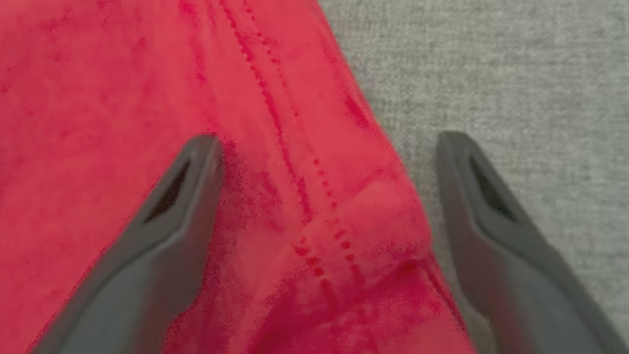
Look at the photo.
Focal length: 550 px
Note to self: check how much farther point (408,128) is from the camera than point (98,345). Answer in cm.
4.6
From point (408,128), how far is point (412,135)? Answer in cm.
0.2
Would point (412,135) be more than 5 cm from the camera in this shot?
yes
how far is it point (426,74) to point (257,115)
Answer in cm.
3.9
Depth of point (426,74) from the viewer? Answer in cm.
12.0
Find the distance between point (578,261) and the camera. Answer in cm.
10.0
